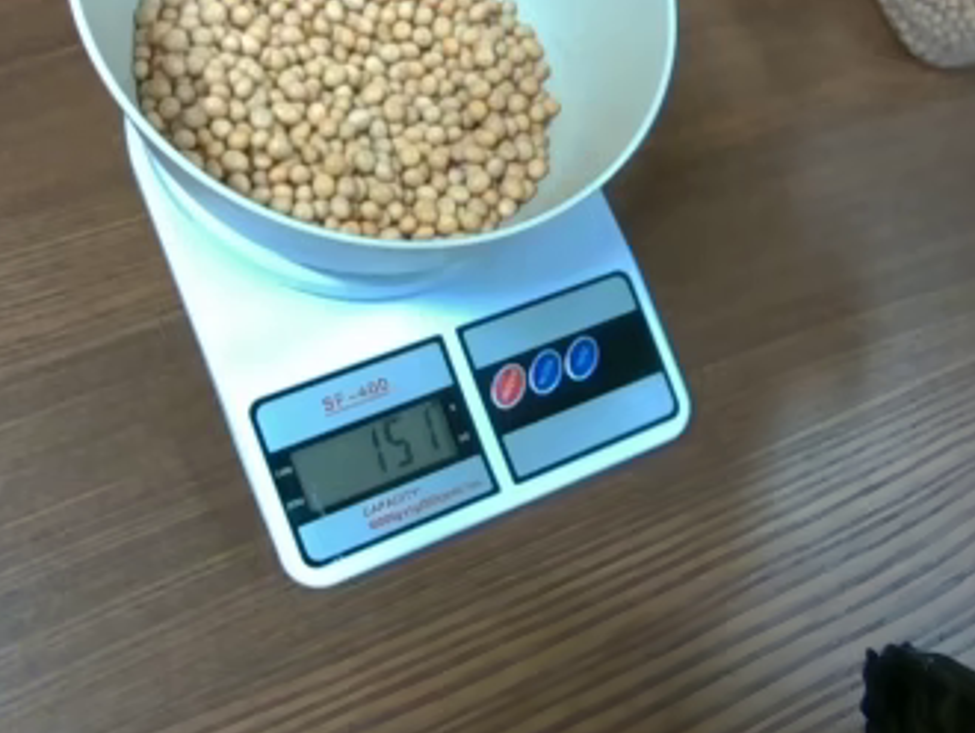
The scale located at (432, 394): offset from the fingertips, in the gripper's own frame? 0.5 centimeters left, 7.9 centimeters down and 20.7 centimeters forward
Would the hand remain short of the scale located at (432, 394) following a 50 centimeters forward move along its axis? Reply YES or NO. NO
